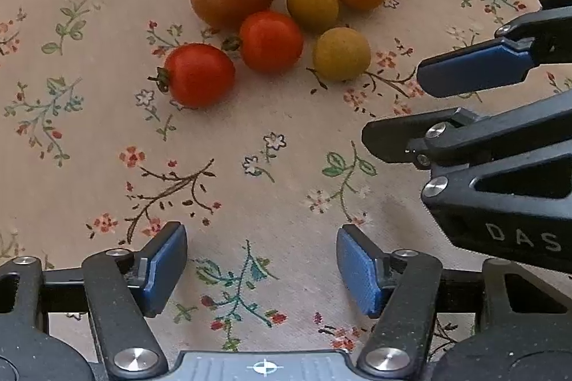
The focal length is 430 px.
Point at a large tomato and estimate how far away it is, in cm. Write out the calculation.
Position in the image: (197, 75)
Opposite edges: (169, 52), (223, 96)
Span in the image = sqrt((223 - 169)^2 + (96 - 52)^2) = 70 px
Physical span ≈ 3.1 cm
Distance from the camera = focal length * physical span / span in the image = 430 * 3.1 / 70 = 19.0 cm
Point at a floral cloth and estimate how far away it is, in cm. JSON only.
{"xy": [3, 124], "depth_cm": 19.4}
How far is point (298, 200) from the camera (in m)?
0.18
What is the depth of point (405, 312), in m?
0.07
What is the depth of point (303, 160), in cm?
18.4
